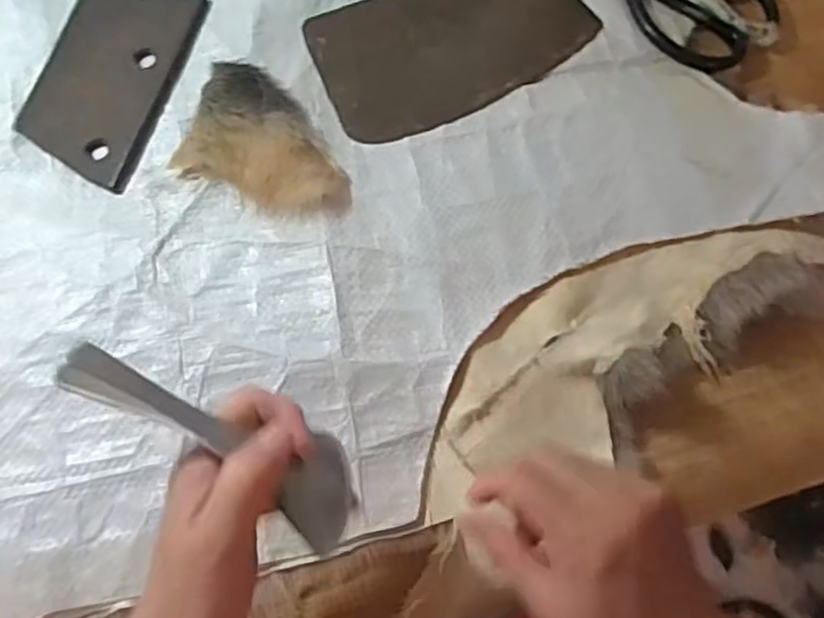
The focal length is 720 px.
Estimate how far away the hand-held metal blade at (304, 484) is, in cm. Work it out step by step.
Opposite edges: (78, 345), (347, 521)
True span ≈ 14.4 cm
Span in pixels = √((347 - 78)² + (521 - 345)²) = 321 px
Depth = focal length × true span / span in pixels = 720 × 14.4 / 321 = 32.3 cm
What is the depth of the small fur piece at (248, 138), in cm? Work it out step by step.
Opposite edges: (186, 130), (351, 202)
True span ≈ 12.7 cm
Span in pixels = √((351 - 186)² + (202 - 130)²) = 180 px
Depth = focal length × true span / span in pixels = 720 × 12.7 / 180 = 50.8 cm
